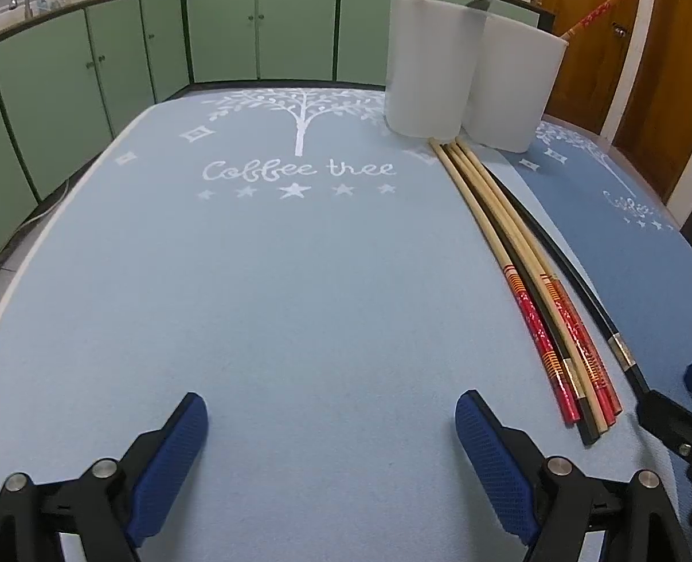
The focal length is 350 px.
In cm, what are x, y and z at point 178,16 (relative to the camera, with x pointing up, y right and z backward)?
(160.4, -97.1, -147.3)

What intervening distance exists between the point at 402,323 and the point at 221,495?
0.099 m

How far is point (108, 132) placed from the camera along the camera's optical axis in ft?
4.017

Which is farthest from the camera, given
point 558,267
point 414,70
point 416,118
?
point 416,118

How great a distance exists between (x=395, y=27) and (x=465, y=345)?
0.786 feet

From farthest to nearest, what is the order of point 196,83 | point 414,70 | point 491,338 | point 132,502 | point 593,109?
1. point 593,109
2. point 196,83
3. point 414,70
4. point 491,338
5. point 132,502

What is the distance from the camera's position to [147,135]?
0.266m

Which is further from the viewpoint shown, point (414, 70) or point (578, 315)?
point (414, 70)

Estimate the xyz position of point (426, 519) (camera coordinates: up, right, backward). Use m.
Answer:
(-0.078, 0.027, -0.094)

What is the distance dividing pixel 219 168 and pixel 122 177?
79 millimetres

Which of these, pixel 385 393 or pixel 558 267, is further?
pixel 558 267

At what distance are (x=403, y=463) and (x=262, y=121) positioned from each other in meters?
0.284

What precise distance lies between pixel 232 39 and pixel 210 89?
1.231 ft

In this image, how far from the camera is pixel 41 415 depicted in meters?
0.098

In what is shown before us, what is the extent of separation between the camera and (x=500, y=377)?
0.133 metres

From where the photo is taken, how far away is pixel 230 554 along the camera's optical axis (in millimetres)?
81

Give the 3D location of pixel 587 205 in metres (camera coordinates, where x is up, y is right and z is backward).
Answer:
(0.066, 0.205, -0.242)

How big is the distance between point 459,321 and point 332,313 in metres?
0.057

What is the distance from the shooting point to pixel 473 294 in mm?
163

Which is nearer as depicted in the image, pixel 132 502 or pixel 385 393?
pixel 132 502

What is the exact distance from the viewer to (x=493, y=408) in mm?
123

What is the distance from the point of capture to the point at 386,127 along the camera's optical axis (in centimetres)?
28.8

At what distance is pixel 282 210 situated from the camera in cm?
19.4
